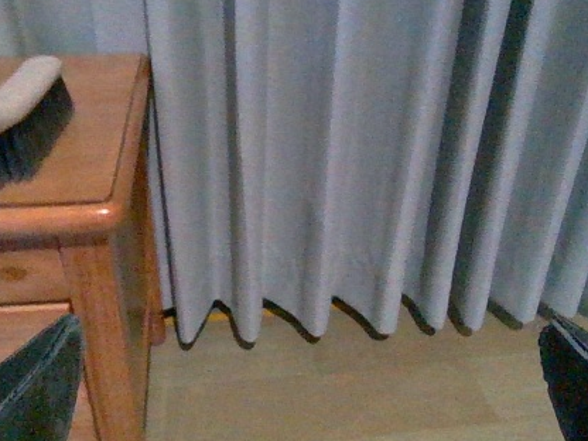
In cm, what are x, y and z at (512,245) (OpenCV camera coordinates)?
(39.2, 4.4, 103.7)

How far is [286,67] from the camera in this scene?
814 mm

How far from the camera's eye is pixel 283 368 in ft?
3.34

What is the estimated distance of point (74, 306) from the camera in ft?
1.53

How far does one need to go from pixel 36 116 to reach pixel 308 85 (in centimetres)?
43.3

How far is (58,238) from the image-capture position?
1.394 feet

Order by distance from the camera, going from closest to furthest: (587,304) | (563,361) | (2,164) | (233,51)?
(563,361), (2,164), (233,51), (587,304)

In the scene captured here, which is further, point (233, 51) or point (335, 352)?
point (335, 352)

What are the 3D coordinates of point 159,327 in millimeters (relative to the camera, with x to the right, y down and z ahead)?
(-244, 192, 1007)

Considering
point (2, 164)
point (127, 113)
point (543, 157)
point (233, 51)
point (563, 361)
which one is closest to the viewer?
point (563, 361)

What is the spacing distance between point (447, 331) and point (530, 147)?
15.17 inches

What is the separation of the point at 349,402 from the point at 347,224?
300 millimetres

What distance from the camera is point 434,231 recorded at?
969 mm

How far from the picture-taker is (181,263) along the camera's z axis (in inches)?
35.70

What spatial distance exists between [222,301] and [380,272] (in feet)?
0.97

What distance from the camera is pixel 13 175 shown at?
44.8cm

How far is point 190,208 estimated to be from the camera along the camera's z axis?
2.877 ft

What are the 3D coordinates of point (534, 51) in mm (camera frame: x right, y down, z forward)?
(333, -234, 791)

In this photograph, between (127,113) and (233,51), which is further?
(233,51)

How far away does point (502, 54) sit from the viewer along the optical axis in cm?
82.5

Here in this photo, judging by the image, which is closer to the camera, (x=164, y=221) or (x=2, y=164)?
(x=2, y=164)

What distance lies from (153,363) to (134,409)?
474 mm

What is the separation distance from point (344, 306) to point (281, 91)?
50.2cm
